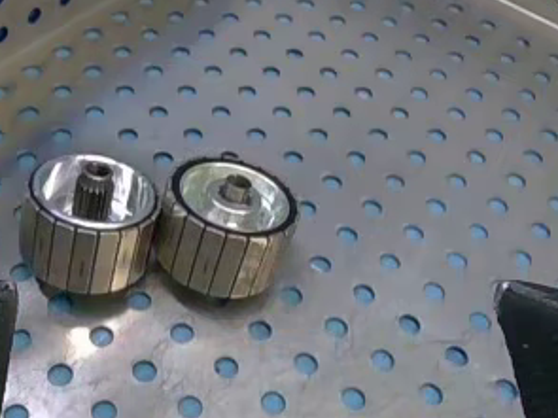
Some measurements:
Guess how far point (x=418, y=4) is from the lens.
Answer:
30.7cm
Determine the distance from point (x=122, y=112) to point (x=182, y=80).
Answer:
2.7cm
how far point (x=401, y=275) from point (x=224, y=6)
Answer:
13.0cm
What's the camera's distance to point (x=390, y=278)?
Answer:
21.7cm
